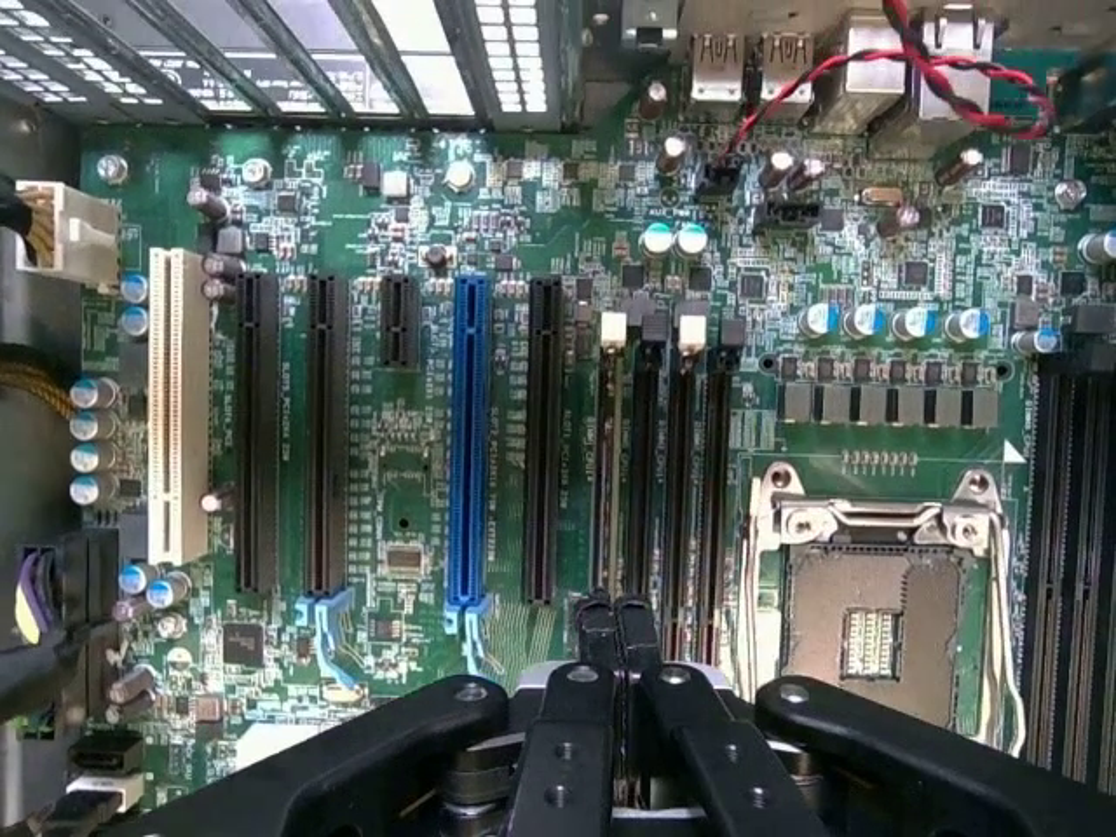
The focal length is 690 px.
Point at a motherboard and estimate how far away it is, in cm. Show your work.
Location: (440, 384)
Edges: (81, 468), (1034, 408)
Size in the image = √((1034 − 81)² + (468 − 408)²) = 955 px
Real size ≈ 27.2 cm
Distance from the camera = focal length × real size ÷ size in the image = 690 × 27.2 ÷ 955 = 19.7 cm
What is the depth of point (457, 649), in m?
0.20
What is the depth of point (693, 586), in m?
0.20
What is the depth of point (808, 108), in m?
0.19
